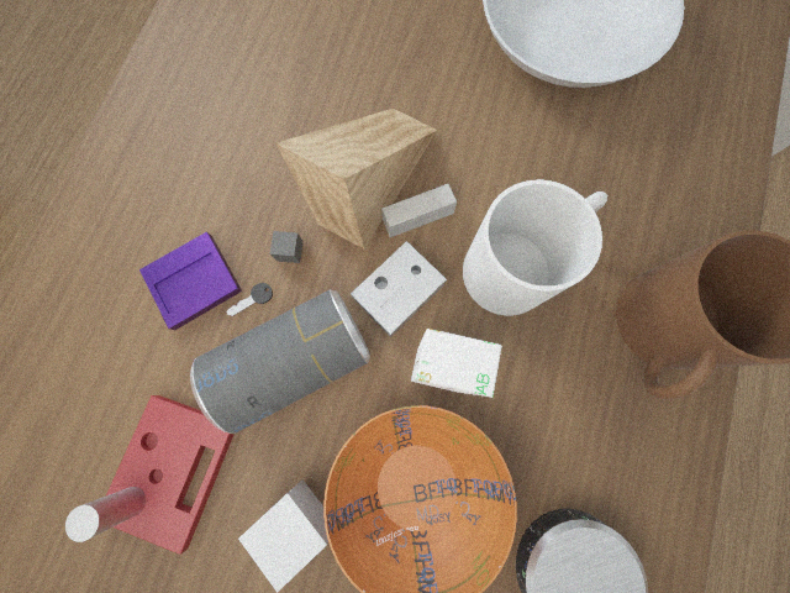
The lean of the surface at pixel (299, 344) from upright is 88 degrees.
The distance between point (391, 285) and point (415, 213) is 0.067m.
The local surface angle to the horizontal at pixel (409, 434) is 51 degrees.
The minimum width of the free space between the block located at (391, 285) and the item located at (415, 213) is 0.015m.
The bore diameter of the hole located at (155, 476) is 0.012m.
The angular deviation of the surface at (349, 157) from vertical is 47 degrees.
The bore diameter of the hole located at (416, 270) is 0.009m.
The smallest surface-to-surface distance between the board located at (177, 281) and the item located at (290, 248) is 0.040m.
